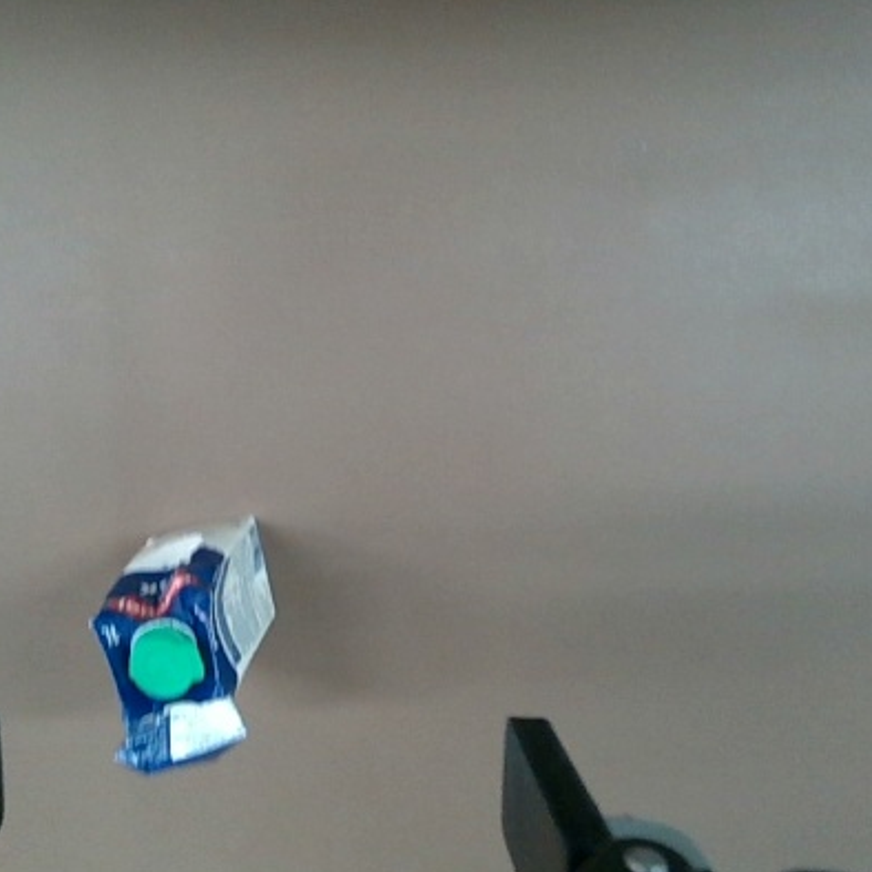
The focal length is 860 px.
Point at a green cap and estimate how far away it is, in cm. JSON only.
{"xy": [167, 665], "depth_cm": 40.4}
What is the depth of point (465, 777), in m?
0.592
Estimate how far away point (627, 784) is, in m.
0.591
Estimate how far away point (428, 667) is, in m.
0.586
